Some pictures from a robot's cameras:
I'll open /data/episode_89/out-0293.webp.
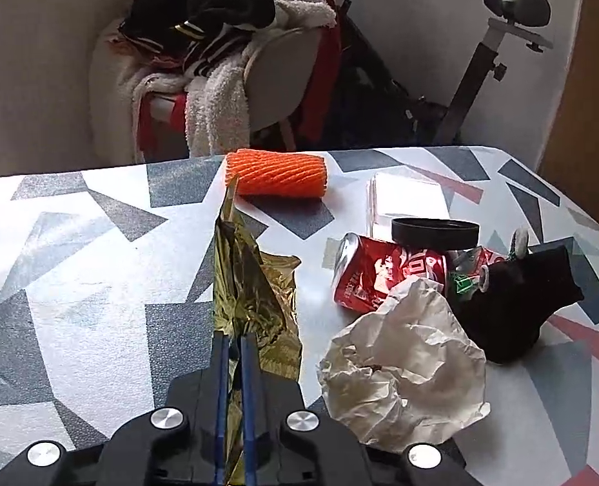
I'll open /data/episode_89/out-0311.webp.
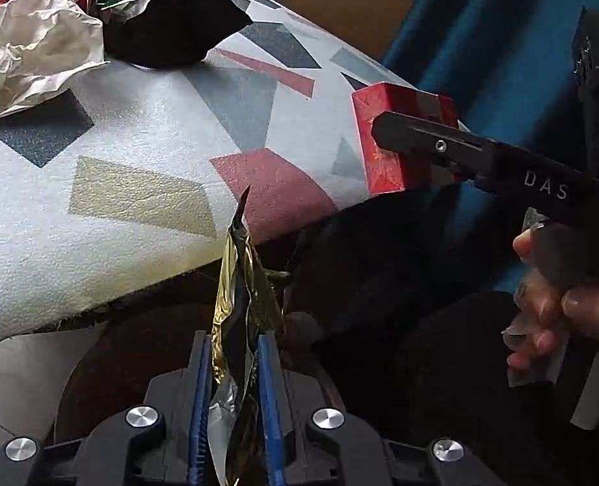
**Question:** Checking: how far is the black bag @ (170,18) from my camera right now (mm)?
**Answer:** 307 millimetres

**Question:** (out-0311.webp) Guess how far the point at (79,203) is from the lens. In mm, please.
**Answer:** 196 millimetres

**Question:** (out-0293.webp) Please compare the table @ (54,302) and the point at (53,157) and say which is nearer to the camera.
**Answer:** the table @ (54,302)

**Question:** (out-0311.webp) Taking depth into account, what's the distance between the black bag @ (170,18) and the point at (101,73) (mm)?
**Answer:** 83 millimetres

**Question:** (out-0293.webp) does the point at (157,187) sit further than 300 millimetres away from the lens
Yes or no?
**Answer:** yes

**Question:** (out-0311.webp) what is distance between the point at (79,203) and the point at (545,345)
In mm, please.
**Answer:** 271 millimetres

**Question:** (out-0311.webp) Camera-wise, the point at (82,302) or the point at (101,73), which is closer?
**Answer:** the point at (82,302)

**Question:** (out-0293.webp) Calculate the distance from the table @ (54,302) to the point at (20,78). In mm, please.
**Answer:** 868 millimetres

